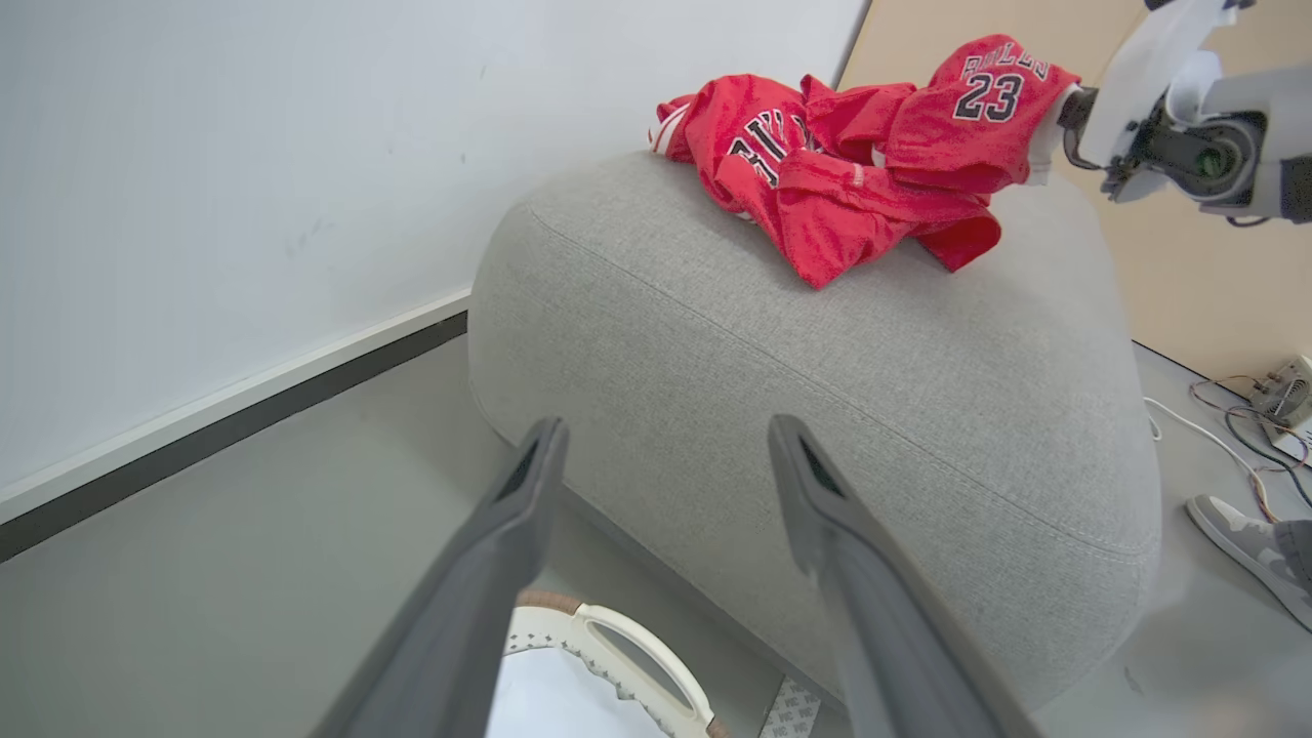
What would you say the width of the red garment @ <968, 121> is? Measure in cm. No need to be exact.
9 centimeters
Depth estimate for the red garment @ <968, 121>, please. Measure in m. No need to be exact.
0.34 meters
